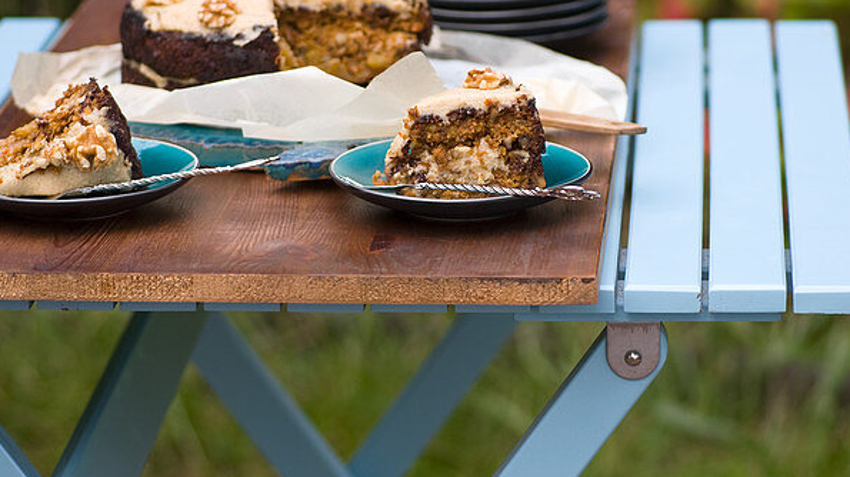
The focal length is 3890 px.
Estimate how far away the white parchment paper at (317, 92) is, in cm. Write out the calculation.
Endpoints: (15, 104), (619, 77)
Real size ≈ 38.4 cm
Size in pixels = √((619 − 15)² + (104 − 77)²) = 605 px
Depth = focal length × real size ÷ size in pixels = 3890 × 38.4 ÷ 605 = 246.9 cm
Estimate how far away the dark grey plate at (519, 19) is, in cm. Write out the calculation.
Endpoints: (435, 24), (606, 20)
Real size ≈ 11.9 cm
Size in pixels = √((606 − 435)² + (24 − 20)²) = 171 px
Depth = focal length × real size ÷ size in pixels = 3890 × 11.9 ÷ 171 = 270.7 cm
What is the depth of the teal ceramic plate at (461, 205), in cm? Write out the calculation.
Endpoints: (329, 174), (587, 178)
Real size ≈ 15.4 cm
Size in pixels = √((587 − 329)² + (178 − 174)²) = 258 px
Depth = focal length × real size ÷ size in pixels = 3890 × 15.4 ÷ 258 = 232.2 cm
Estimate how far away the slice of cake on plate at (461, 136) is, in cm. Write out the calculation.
Endpoints: (390, 145), (545, 145)
Real size ≈ 9.3 cm
Size in pixels = 545 − 390 = 155 px
Depth = focal length × real size ÷ size in pixels = 3890 × 9.3 ÷ 155 = 233.4 cm
